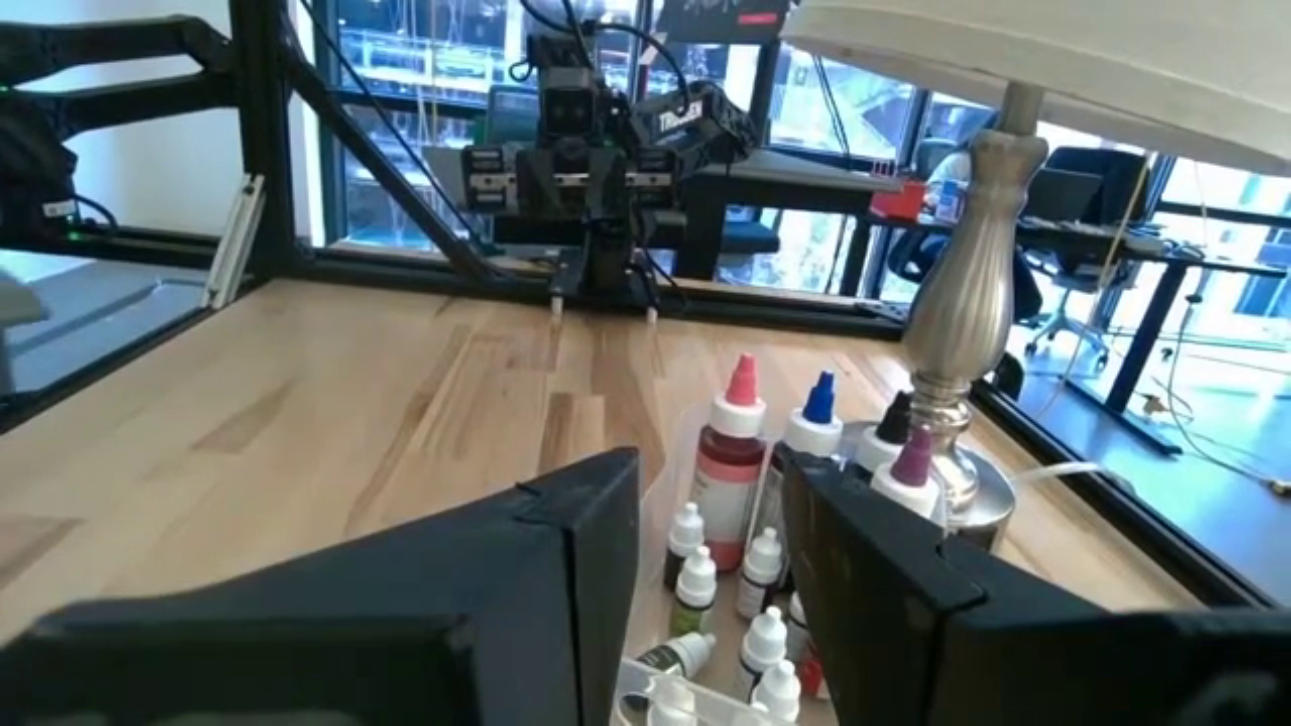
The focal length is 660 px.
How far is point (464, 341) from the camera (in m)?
0.607
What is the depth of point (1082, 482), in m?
0.483
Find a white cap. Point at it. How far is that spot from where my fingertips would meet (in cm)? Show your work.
Where the fingertips would meet: at (721, 475), depth ≈ 10.9 cm
White cap: at (688, 523), depth ≈ 30.4 cm
Ahead = object depth - fingertip depth = 30.4 - 10.9 = 19.5 cm
Right of the fingertips ≈ 0.4 cm
Down from the fingertips ≈ 5.5 cm
Total distance = sqrt(ahead^2 + right^2 + down^2) = sqrt(19.5^2 + 0.4^2 + 5.5^2) = 20.3 cm
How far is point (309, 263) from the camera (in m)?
0.700
